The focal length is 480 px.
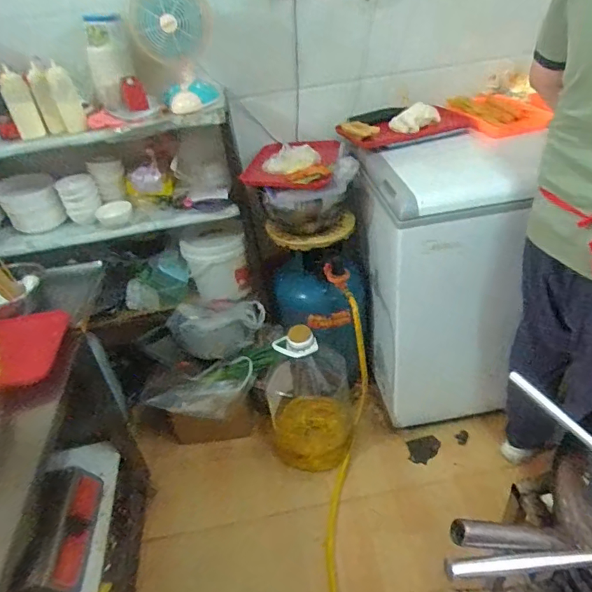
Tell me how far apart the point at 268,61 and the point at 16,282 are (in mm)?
988

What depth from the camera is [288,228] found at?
1.385 meters

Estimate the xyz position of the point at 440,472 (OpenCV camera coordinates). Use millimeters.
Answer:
(465, 570, 1556)

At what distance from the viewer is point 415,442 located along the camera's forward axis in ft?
5.338

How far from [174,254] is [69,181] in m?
0.380

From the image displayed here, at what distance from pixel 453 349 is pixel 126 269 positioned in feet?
3.521

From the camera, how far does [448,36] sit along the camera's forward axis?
1.516 m

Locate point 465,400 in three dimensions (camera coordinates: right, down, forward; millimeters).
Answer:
(556, 341, 1582)

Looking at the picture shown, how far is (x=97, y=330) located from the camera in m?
1.730

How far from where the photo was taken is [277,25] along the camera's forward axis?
1383 mm

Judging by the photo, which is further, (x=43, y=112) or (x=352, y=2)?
(x=352, y=2)

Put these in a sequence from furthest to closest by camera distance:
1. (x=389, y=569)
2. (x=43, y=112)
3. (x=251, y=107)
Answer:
(x=251, y=107)
(x=389, y=569)
(x=43, y=112)

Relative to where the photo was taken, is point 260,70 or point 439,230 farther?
point 260,70

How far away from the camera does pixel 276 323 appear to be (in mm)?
1621

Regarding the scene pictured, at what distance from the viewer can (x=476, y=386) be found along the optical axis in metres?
1.552

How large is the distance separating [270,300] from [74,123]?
0.770 metres

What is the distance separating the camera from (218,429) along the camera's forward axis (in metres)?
1.651

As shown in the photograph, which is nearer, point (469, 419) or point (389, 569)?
point (389, 569)

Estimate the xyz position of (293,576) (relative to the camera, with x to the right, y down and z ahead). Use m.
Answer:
(-0.008, 0.789, 1.356)

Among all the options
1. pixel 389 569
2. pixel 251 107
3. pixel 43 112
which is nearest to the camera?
pixel 43 112

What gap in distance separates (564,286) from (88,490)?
4.075 feet

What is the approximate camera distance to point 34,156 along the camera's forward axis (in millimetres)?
1393

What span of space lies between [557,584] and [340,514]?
0.818 metres
